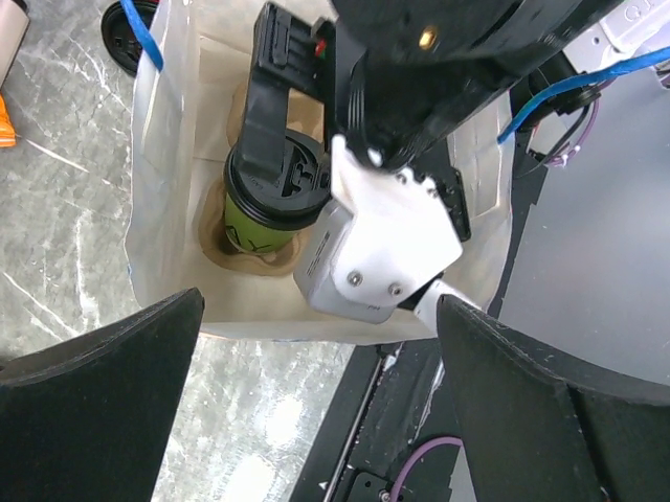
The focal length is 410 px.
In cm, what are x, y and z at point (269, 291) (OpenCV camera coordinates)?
(-6.7, 4.0, 43.1)

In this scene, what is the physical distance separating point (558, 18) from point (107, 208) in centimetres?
41.5

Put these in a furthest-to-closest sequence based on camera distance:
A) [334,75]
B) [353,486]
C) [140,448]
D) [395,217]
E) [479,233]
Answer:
[353,486] > [479,233] > [334,75] > [395,217] > [140,448]

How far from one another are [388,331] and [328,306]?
43 millimetres

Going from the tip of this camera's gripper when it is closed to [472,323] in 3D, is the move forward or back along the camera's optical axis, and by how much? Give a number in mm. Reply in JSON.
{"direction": "back", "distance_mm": 37}

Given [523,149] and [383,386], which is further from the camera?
[523,149]

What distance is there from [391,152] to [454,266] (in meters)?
0.103

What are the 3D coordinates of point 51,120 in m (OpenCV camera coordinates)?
(-0.287, -0.135, 0.412)

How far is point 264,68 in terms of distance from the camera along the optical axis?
189 mm

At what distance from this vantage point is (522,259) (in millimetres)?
537

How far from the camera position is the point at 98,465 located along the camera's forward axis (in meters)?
0.086

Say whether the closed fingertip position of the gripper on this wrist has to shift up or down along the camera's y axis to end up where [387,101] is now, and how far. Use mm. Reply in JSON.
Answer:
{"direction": "up", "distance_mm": 83}

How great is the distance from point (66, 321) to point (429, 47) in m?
0.408

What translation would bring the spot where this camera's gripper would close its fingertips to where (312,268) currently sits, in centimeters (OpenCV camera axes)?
(-0.2, -1.2, 1.4)

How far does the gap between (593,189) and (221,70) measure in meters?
0.541

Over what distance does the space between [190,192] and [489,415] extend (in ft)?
1.284

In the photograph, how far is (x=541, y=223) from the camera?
1.836 ft

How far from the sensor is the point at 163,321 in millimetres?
117

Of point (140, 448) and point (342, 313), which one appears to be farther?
point (342, 313)

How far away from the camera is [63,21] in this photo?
436 mm

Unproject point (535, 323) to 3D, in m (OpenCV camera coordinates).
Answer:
(0.260, 0.090, 0.524)

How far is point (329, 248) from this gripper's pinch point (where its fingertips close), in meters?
0.021

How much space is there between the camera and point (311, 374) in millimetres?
435

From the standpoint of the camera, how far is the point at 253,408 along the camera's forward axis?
41.2 centimetres

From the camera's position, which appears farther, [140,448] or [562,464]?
[140,448]

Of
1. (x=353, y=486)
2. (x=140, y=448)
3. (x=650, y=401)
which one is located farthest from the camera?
(x=353, y=486)

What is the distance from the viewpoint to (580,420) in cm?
6.3
